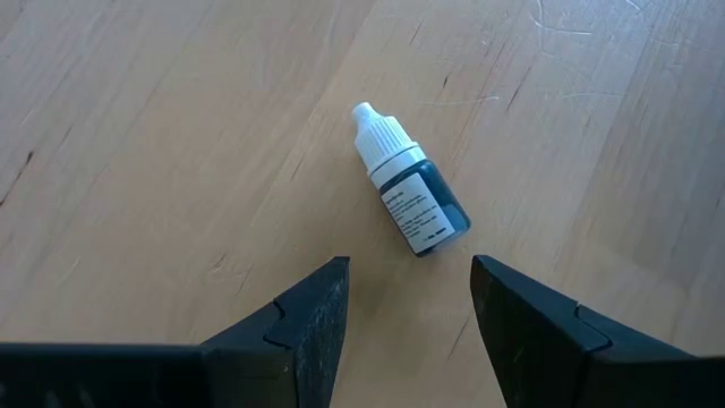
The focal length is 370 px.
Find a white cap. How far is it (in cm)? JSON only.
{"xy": [383, 141], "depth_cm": 11.2}
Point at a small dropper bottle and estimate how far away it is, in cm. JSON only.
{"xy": [426, 211], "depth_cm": 11.0}
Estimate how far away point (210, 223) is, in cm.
11.6
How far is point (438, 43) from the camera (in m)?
0.138
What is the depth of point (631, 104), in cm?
14.6
